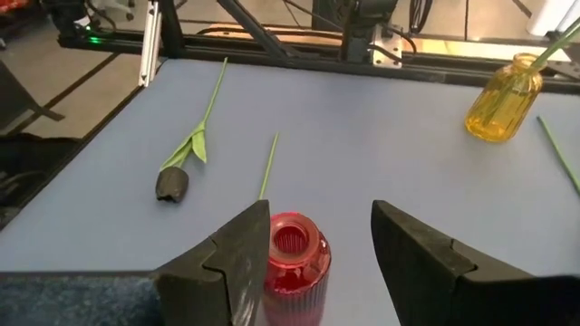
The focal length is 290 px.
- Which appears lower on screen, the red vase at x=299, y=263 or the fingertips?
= the red vase at x=299, y=263
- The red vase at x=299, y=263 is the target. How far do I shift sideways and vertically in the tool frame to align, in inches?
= 0.3 left, 2.0 down
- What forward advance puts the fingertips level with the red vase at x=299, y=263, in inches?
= 1.4
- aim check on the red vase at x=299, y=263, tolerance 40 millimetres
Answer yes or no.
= no
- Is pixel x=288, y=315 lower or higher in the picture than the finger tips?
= lower
